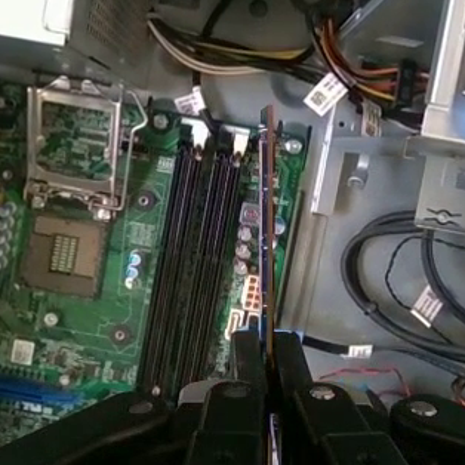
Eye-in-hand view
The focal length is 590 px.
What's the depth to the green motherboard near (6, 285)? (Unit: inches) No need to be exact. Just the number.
12

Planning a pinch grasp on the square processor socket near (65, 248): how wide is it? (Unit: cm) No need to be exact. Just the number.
4

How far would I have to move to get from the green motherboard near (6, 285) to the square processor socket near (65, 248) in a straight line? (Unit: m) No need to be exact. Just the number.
0.04

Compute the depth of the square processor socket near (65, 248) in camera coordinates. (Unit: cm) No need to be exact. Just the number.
32

